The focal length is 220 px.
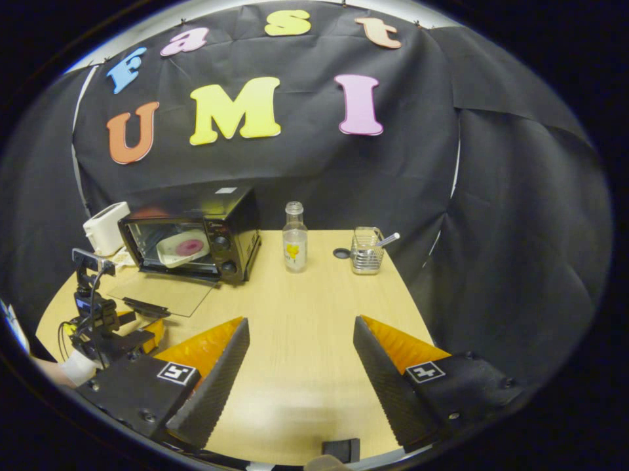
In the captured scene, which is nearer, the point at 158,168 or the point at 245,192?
the point at 245,192

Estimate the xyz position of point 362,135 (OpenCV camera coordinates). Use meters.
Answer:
(0.181, -0.411, 0.673)

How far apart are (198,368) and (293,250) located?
41.9 centimetres

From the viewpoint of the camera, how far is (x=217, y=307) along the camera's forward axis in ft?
1.267

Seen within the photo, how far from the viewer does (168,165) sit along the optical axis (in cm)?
63.7

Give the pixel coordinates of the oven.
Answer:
(192,242)

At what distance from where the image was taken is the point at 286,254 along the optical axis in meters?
0.498

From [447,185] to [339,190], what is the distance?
0.504 metres

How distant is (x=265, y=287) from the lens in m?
0.458

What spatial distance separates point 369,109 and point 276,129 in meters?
0.352

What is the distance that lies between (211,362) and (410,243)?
96.9 centimetres

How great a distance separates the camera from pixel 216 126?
0.604m

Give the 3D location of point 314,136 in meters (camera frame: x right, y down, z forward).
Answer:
(0.007, -0.392, 0.660)

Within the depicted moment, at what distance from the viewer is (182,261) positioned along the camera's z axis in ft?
1.434

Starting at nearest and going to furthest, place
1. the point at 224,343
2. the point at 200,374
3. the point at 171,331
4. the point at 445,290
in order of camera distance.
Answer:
the point at 200,374
the point at 224,343
the point at 171,331
the point at 445,290

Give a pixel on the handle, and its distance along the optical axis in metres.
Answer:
(145, 306), 0.304 metres

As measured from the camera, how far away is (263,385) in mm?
240

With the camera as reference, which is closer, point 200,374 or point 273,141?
point 200,374

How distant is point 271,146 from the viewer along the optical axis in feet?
2.173
